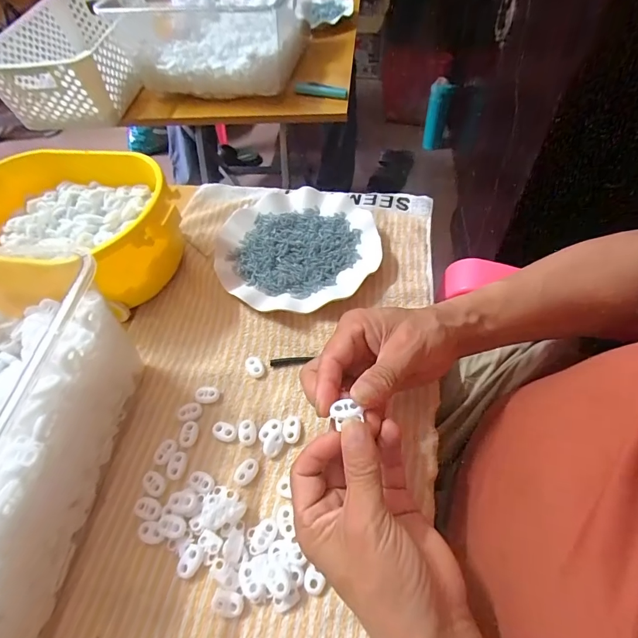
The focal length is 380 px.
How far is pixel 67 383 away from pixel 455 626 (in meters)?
0.284

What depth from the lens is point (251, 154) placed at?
145.9 cm

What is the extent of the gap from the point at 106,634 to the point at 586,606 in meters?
0.311

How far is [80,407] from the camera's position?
0.929 ft

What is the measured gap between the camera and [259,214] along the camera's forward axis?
47.7cm

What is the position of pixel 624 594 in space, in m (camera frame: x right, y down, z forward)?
(0.150, 0.135, 0.188)

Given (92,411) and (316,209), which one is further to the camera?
(316,209)

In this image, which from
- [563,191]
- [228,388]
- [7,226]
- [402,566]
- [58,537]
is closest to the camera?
[402,566]

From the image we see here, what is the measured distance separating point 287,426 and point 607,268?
307 millimetres

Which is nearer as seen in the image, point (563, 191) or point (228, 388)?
point (228, 388)

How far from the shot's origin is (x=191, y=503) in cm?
30.0

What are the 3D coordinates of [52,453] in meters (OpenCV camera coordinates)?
(-0.178, 0.090, 0.256)

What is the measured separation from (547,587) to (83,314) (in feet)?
1.120

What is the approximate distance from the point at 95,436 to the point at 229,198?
1.113 ft

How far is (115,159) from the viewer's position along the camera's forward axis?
42.7 cm

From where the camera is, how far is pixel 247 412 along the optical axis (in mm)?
349

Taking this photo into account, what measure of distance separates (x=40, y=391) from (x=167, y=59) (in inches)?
25.60

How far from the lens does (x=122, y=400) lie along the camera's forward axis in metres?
0.345

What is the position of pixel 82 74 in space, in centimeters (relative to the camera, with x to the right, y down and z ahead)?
(-36.2, -37.5, 58.7)

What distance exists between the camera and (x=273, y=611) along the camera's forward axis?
0.268m

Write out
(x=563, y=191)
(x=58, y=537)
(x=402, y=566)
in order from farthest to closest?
(x=563, y=191), (x=58, y=537), (x=402, y=566)

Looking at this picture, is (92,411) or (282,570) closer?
(282,570)

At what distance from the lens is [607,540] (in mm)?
201
